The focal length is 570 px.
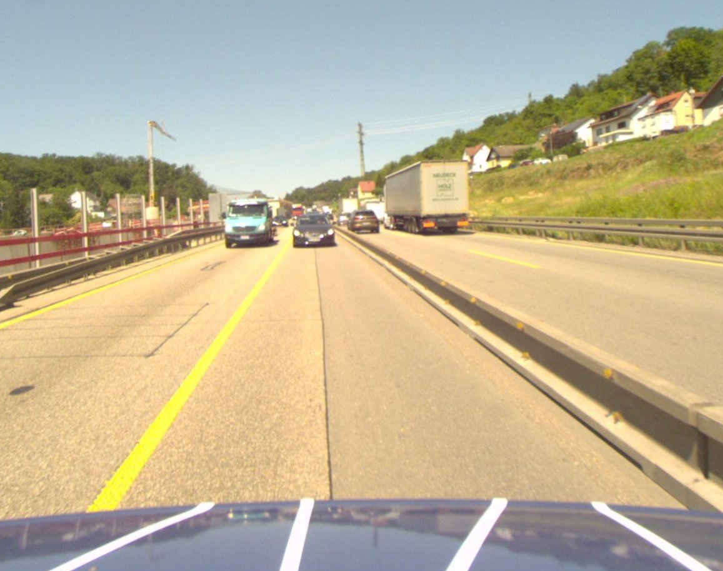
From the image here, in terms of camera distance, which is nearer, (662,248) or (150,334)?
(150,334)

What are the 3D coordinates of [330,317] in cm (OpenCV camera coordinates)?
(-53, 47, 901)

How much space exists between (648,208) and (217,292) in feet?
66.0

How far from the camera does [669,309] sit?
917 centimetres

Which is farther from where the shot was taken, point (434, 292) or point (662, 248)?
point (662, 248)

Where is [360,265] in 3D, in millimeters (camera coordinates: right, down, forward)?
(-115, -627, 16705)

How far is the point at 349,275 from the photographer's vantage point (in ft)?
46.9

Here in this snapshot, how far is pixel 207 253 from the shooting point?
76.0 feet

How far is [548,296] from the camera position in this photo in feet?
34.4

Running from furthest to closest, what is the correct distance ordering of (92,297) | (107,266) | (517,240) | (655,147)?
(655,147) > (517,240) > (107,266) > (92,297)

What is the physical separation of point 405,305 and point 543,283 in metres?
3.60

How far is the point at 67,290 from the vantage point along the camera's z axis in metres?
12.7

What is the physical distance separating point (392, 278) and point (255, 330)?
5876 millimetres

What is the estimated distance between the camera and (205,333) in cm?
795

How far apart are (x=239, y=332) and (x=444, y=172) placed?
23.2 m

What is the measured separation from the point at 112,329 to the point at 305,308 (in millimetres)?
3105

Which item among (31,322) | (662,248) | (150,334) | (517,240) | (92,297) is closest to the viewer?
(150,334)

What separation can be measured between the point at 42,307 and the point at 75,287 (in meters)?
2.87

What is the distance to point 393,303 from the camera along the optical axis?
10.0m

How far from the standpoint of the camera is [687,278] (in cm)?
1212

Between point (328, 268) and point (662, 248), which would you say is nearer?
point (328, 268)

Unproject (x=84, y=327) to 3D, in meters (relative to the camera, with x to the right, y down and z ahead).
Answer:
(-4.35, 0.64, 8.63)

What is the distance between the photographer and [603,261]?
625 inches
